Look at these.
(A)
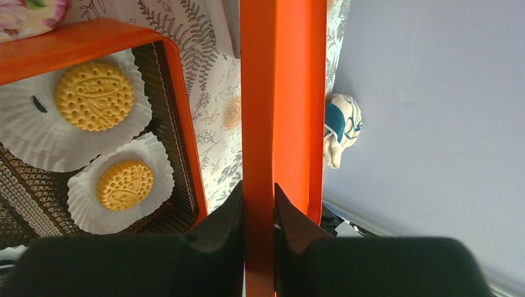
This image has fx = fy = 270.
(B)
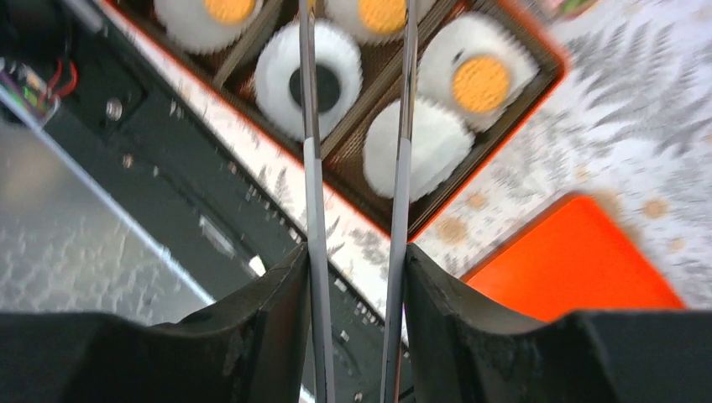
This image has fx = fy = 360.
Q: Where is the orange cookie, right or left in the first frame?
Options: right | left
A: left
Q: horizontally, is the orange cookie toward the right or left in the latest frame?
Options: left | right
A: right
